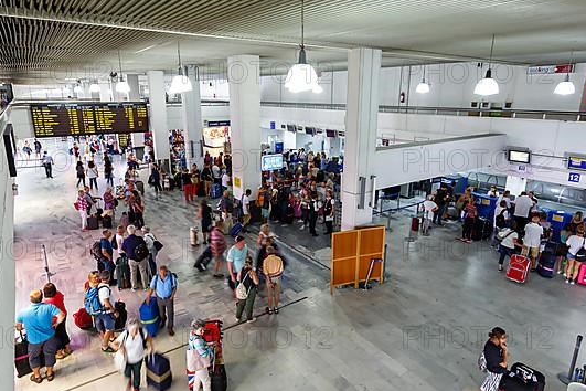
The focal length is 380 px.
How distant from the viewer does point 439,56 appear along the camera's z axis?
997cm

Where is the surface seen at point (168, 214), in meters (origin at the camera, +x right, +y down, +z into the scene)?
(-4.03, 0.62, 12.20)

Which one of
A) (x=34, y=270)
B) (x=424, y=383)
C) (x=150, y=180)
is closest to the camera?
(x=424, y=383)

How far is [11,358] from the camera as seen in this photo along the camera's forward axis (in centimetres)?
361

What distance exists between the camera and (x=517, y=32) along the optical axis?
646cm

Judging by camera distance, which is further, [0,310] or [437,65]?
[437,65]

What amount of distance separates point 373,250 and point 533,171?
6.55 m

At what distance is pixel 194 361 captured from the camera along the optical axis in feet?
15.0

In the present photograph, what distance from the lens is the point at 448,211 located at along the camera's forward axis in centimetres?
1212

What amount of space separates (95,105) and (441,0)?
11.4 m

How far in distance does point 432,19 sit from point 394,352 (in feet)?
16.0

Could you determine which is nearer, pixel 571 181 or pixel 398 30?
pixel 398 30

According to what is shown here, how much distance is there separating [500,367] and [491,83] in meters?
4.21

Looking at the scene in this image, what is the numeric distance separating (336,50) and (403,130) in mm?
6104

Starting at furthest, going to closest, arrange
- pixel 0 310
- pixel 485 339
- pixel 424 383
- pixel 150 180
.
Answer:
pixel 150 180 → pixel 485 339 → pixel 424 383 → pixel 0 310

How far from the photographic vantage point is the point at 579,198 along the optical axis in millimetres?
12101

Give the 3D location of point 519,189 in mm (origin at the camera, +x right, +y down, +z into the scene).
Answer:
(7445, -202, 12515)

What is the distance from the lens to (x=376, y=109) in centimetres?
820

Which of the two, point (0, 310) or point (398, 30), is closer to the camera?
point (0, 310)

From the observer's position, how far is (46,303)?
16.8 ft

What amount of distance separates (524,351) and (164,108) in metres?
15.1

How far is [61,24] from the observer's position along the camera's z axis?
549cm

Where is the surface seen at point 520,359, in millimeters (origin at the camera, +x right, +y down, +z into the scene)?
(3370, 2429, 5668)
